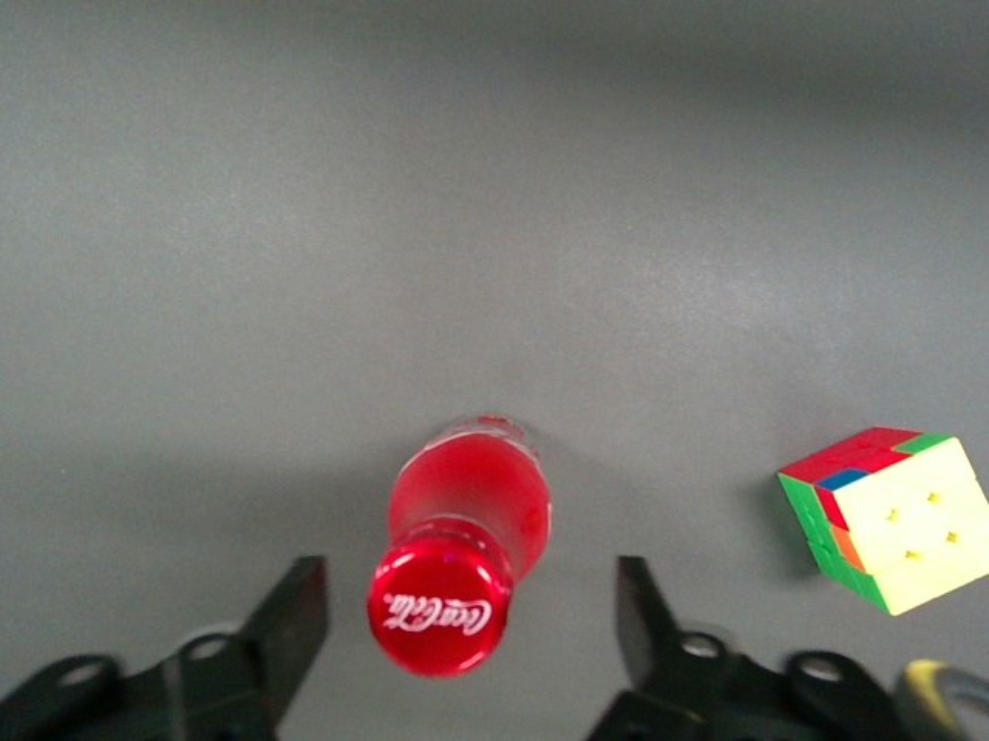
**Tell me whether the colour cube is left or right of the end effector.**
right

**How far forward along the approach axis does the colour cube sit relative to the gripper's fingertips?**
9.0 centimeters

